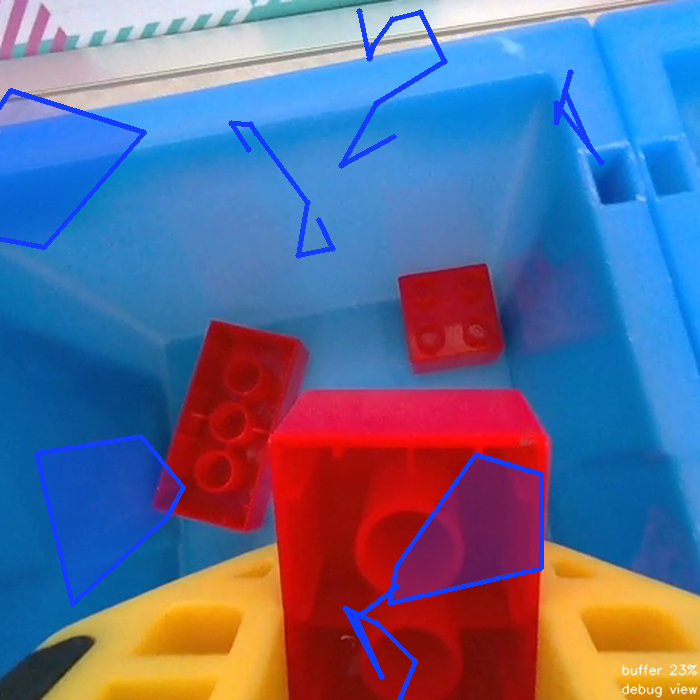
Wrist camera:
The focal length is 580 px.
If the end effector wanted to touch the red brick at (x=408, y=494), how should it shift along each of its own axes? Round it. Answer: Left: 0 centimeters / up: 3 centimeters / back: 2 centimeters
